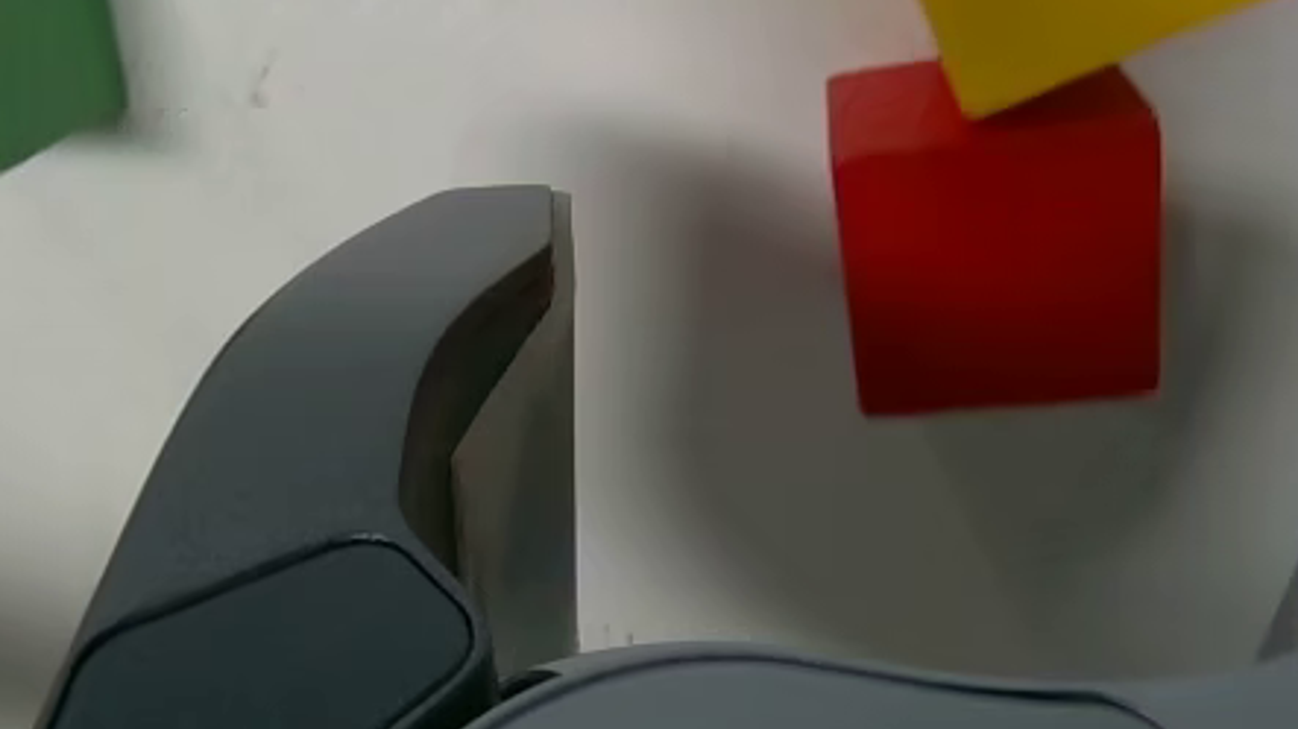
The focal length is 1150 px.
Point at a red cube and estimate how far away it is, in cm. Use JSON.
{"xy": [997, 238], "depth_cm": 14.6}
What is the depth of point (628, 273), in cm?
20.6
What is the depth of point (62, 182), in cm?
22.2
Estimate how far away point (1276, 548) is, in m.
0.206
